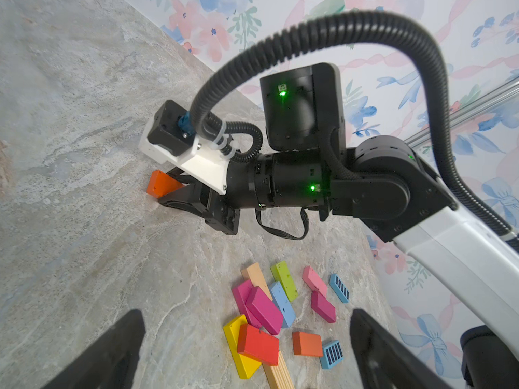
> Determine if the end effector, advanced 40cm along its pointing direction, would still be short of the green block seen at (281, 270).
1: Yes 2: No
2
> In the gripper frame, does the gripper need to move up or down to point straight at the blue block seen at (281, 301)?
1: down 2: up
1
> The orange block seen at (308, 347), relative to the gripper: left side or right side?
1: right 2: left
1
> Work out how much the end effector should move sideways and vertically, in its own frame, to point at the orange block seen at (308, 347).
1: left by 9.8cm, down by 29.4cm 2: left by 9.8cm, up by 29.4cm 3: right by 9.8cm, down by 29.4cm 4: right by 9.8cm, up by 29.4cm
3
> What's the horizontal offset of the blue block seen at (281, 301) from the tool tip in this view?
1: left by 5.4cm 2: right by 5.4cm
2
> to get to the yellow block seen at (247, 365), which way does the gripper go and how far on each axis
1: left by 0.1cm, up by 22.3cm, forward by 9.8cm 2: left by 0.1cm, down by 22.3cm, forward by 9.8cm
2
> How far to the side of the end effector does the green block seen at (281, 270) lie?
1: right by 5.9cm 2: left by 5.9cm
1
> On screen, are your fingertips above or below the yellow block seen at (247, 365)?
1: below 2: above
2
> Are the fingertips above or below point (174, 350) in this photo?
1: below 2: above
2
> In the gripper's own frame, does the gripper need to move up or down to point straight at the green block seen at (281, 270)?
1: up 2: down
2
